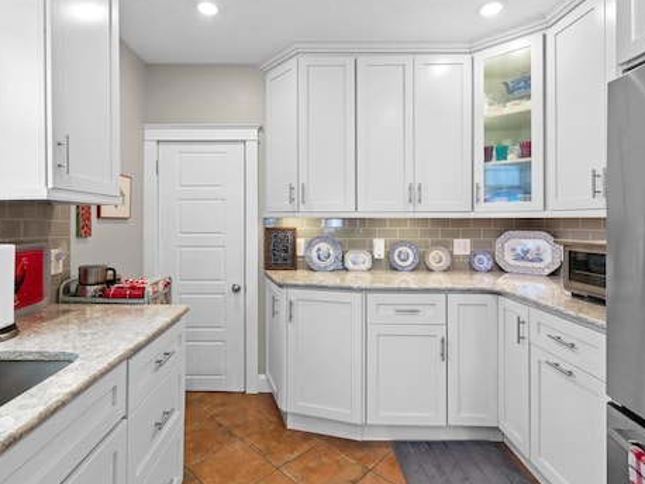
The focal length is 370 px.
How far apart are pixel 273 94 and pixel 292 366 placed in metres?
1.99

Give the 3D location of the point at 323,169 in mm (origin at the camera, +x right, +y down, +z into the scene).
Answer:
(-8, -528, 2613)

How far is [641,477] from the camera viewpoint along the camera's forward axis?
42.2 inches

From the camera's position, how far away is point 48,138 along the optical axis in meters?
1.23

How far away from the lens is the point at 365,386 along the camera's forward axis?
2.36 metres

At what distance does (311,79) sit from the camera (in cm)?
256

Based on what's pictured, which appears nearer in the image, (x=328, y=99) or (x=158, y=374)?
(x=158, y=374)

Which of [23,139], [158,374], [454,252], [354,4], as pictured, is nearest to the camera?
[23,139]

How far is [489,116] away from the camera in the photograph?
260 centimetres

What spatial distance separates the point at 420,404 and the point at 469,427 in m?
0.34

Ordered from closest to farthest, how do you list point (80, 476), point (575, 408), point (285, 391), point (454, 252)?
point (80, 476)
point (575, 408)
point (285, 391)
point (454, 252)

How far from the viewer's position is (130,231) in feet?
8.66

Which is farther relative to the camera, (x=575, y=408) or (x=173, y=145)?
(x=173, y=145)

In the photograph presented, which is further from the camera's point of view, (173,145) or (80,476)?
(173,145)

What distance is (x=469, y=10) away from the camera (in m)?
2.20

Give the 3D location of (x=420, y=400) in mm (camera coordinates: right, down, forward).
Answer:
(578, 950, 2370)

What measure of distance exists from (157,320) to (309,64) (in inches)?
78.5

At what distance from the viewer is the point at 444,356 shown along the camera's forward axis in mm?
2351

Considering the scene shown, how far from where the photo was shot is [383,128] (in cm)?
261

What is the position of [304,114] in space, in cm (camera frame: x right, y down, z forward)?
(-14, -92, 259)

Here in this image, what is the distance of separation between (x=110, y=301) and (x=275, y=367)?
1.34 meters

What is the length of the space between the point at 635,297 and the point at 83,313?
2.00 metres

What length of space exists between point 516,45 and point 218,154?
7.31ft
